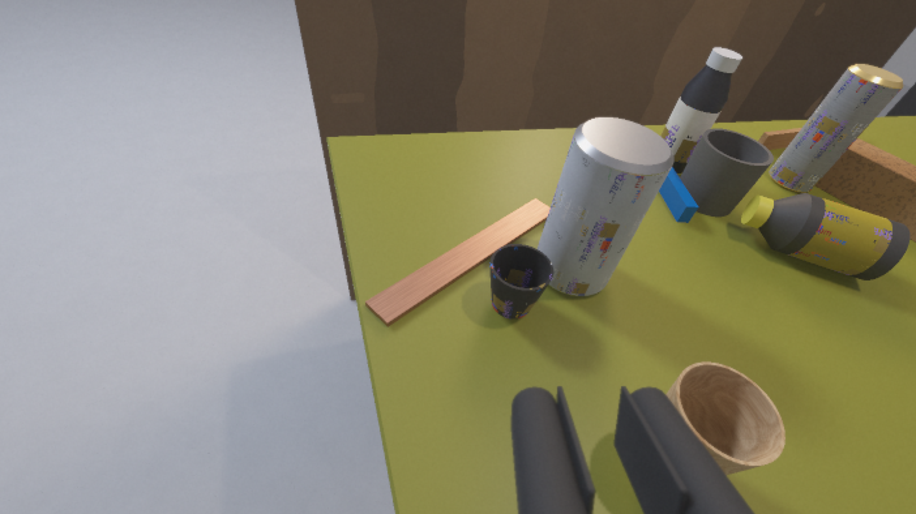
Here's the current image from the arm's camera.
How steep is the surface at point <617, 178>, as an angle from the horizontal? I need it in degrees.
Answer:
89
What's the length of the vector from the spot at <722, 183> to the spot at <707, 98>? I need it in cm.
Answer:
9.5
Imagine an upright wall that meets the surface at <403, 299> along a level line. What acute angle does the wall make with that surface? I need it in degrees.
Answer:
90
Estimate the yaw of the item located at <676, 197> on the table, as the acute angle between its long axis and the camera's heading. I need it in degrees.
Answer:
6
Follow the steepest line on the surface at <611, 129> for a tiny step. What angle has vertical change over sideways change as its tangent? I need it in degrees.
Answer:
0
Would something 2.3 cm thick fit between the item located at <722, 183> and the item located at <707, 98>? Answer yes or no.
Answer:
No
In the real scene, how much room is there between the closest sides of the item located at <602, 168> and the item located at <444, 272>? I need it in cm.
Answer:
2.2
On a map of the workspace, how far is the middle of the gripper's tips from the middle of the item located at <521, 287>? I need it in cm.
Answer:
14.9
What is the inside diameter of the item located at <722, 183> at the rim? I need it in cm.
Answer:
6.3
